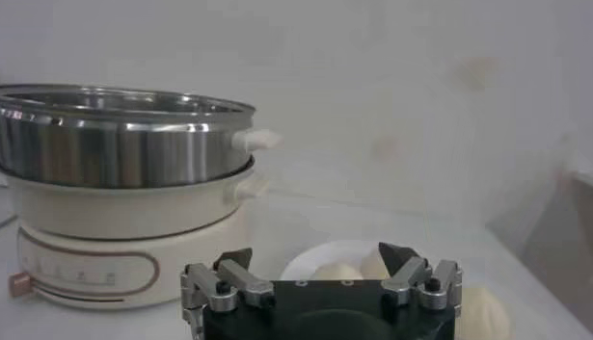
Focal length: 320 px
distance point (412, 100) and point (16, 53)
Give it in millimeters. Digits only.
937
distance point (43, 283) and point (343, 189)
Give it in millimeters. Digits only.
550
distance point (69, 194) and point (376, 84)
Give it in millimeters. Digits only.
569
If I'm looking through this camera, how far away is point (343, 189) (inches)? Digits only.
28.7
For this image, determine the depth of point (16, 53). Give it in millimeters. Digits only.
783
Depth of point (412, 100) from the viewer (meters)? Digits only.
0.665
